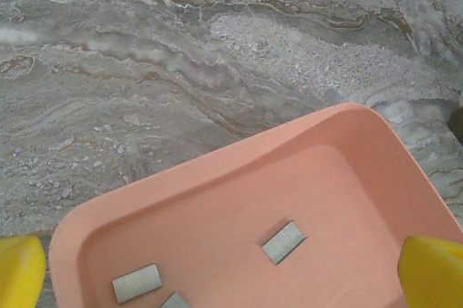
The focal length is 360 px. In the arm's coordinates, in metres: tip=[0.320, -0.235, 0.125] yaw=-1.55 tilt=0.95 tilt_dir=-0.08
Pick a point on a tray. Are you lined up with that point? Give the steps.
Tray: pixel (194, 168)
Going straight down, the gripper lands at: (194, 284)
Offset right in the picture ≈ -0.004 m
Offset up in the picture ≈ 0.050 m
Picture right, in the arm's axes = (cos(yaw), sin(yaw)) = (cos(-1.55), sin(-1.55)) = (0.021, -1.000)
Picture up, in the arm's axes = (-sin(yaw), cos(yaw)) = (1.000, 0.021)
Move = offset right × picture right + offset up × picture up = -0.004 × (0.021, -1.000) + 0.050 × (1.000, 0.021) = (0.050, 0.005) m
Target = tip + move = (0.320, -0.235) + (0.050, 0.005) = (0.370, -0.230) m
Distance to move = √(0.050² + 0.005²) = 0.050 m
Lined up (within 0.02 m)? 0.050 ≥ 0.02, so no
